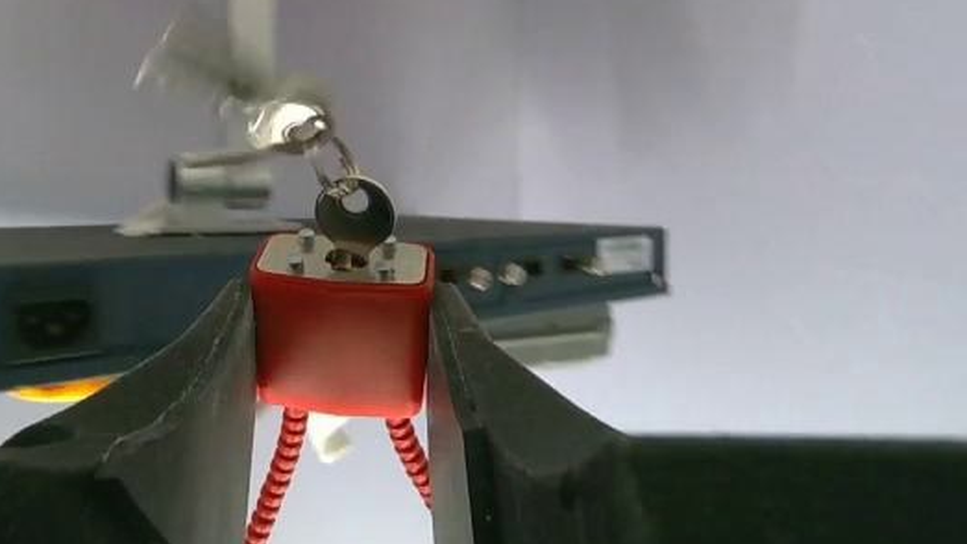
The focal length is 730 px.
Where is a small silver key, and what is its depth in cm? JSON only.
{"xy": [357, 232], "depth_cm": 13.3}
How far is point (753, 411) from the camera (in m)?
0.555
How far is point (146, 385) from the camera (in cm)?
8.8
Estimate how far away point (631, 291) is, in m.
0.449
